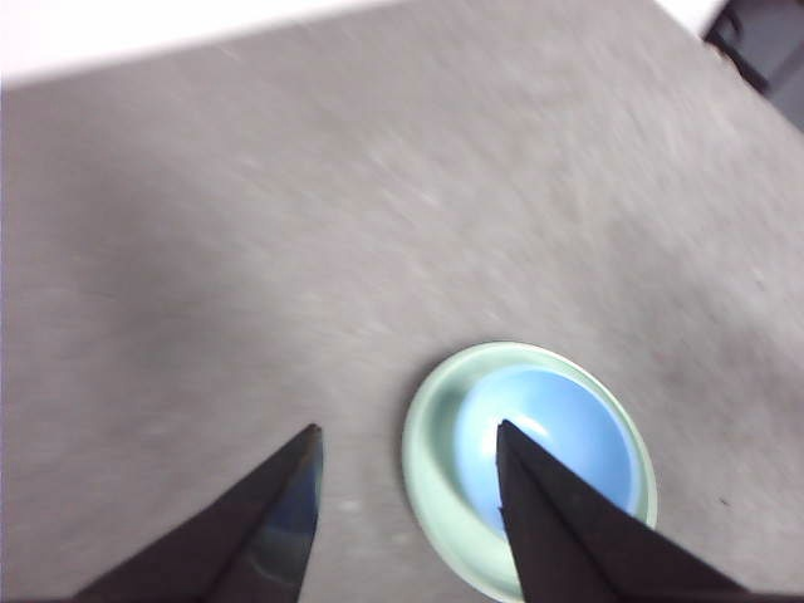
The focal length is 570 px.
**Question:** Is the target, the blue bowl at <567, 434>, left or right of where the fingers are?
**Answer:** right

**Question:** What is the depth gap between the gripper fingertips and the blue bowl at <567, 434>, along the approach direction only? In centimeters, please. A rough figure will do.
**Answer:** 29

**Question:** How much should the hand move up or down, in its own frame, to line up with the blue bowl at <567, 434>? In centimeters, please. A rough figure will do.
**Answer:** 19 down

